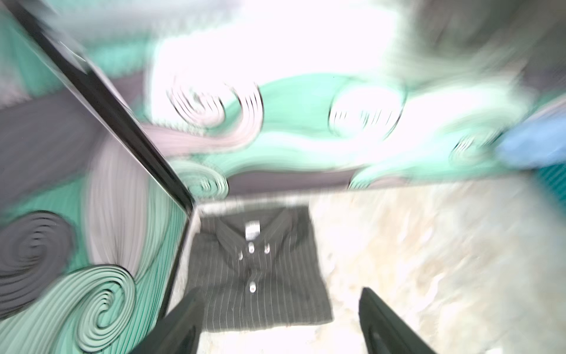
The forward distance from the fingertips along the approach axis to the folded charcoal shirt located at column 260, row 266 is 23.0 cm.
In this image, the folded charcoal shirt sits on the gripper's left.
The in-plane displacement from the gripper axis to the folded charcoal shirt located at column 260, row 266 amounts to 3.6 cm left and 24.2 cm down.
